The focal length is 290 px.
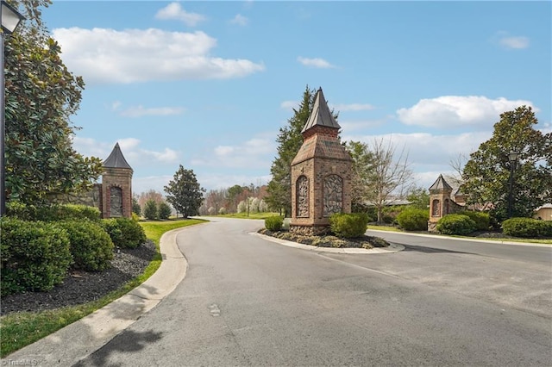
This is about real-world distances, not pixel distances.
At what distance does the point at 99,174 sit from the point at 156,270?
3.21 meters

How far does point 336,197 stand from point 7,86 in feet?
40.8

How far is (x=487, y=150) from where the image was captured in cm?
1997

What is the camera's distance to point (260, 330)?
402 centimetres

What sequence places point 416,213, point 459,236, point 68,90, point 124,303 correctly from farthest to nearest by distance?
point 416,213 → point 459,236 → point 68,90 → point 124,303

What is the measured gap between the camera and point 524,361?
3.27m

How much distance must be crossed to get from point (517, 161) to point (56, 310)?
2432 centimetres

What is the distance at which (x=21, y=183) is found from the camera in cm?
650

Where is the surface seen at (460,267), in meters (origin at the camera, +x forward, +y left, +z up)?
(8.59, -5.38, -2.46)

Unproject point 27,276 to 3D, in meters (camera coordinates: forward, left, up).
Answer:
(4.77, 4.03, -1.50)

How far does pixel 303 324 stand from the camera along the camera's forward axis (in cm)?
423

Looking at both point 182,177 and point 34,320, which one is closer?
point 34,320

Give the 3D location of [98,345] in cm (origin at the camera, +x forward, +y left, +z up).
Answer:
(349, 211, -192)

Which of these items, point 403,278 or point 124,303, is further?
point 403,278

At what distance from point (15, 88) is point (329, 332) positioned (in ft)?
28.1

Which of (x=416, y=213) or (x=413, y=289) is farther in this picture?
(x=416, y=213)

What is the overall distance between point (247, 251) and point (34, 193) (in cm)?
676

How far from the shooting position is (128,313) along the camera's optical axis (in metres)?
4.56

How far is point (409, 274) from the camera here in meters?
7.68

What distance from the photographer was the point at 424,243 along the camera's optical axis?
1490cm

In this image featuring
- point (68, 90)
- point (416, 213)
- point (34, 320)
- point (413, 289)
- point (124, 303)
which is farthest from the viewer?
point (416, 213)

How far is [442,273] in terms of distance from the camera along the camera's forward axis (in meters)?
7.79

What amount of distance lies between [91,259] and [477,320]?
7.29 metres
